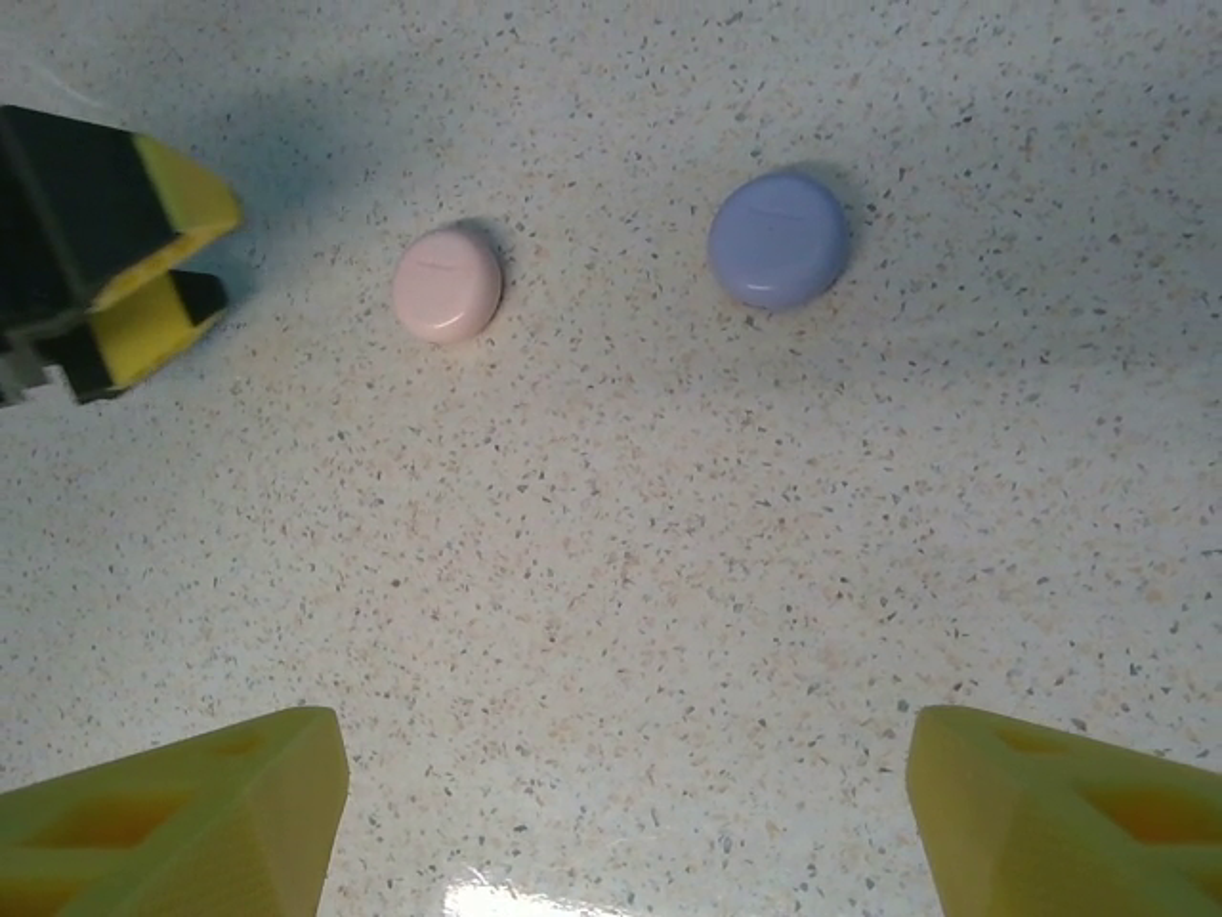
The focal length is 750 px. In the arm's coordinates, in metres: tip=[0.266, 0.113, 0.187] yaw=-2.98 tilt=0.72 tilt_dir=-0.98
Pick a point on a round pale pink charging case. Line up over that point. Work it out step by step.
Round pale pink charging case: pixel (447, 277)
Spot straight below the gripper: (801, 656)
Gap right in the picture: about -0.130 m
Gap up in the picture: about 0.152 m
Picture right, in the arm's axes = (cos(yaw), sin(yaw)) = (cos(-2.98), sin(-2.98)) = (-0.987, -0.161)
Picture up, in the arm's axes = (-sin(yaw), cos(yaw)) = (0.161, -0.987)
Move = gap right * picture right + gap up * picture up = -0.130 * (-0.987, -0.161) + 0.152 * (0.161, -0.987) = (0.153, -0.129) m
Target = tip + move = (0.266, 0.113) + (0.153, -0.129) = (0.419, -0.016) m
Length of the move = sqrt(0.153^2 + (-0.129)^2) = 0.200 m
Lined up already (within 0.02 m)? 0.200 >= 0.02, so no
